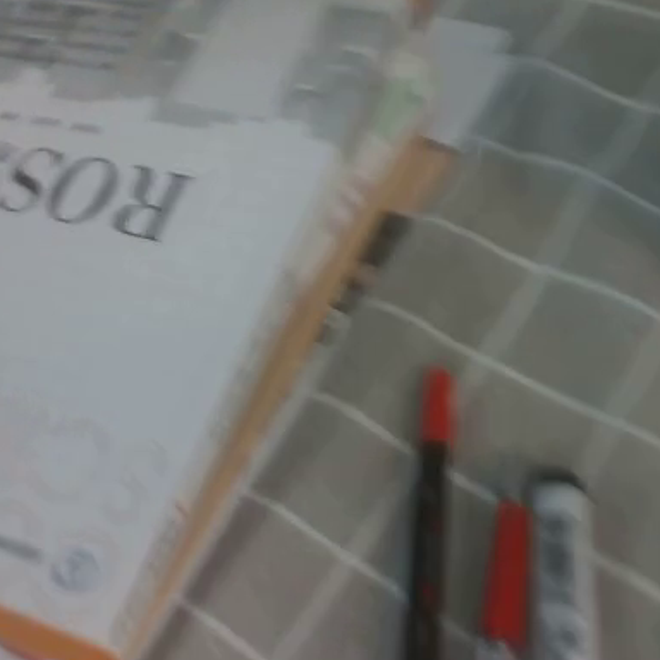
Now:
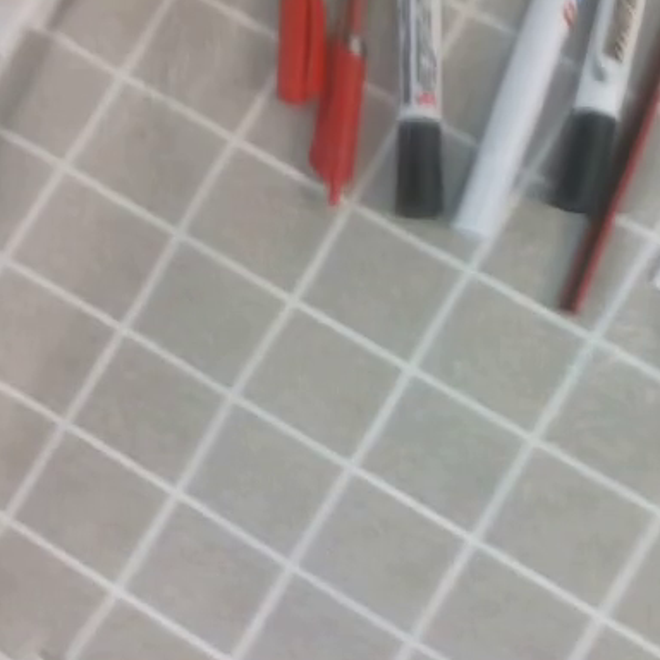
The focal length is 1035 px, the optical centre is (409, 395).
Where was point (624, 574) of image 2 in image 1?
out of view
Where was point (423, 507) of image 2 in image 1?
out of view
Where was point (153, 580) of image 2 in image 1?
out of view
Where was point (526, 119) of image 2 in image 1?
out of view
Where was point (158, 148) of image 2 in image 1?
out of view
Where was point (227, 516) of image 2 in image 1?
out of view
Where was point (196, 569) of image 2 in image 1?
out of view
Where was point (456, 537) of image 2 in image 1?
out of view
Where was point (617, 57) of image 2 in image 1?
out of view
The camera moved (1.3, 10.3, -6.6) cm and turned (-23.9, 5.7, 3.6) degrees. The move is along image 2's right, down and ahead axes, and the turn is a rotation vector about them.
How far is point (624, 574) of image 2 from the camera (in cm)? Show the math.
Match in image 1: out of view, so can't triangulate
Depth: about 33.8 cm
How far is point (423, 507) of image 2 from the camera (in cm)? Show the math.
Match in image 1: out of view, so can't triangulate
Depth: about 34.8 cm
